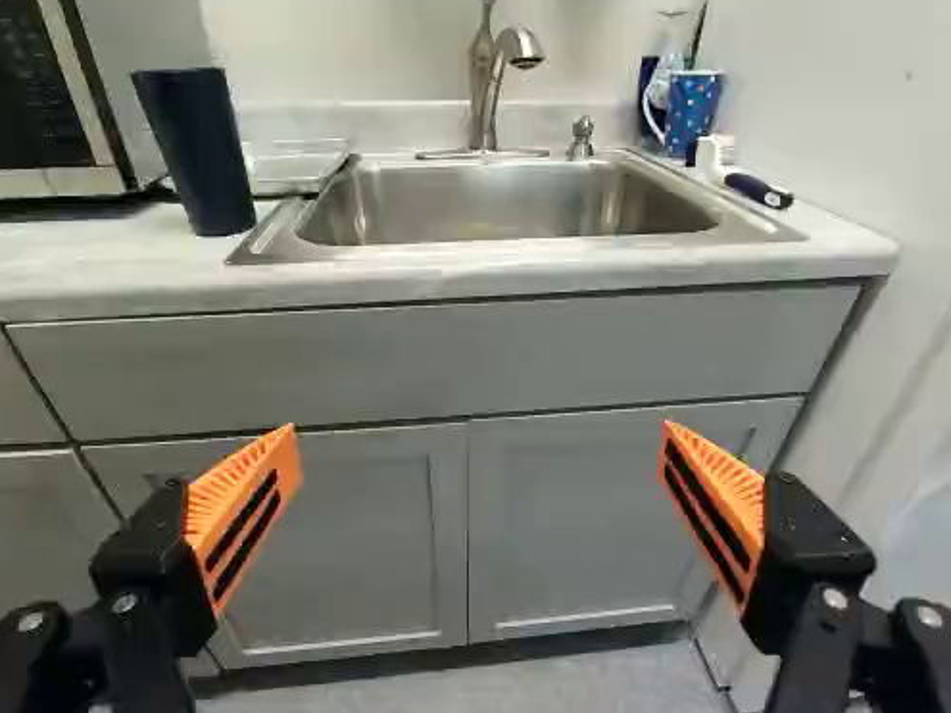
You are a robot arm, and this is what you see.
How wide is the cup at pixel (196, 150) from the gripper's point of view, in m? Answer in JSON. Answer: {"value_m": 0.081}
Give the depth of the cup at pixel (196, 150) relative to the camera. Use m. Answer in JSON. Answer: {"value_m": 0.492}
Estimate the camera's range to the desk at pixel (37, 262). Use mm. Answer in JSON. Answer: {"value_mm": 487}
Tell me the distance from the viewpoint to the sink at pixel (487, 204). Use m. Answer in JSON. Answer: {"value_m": 0.892}
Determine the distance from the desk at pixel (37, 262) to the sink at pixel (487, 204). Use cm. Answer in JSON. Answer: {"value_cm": 66.2}
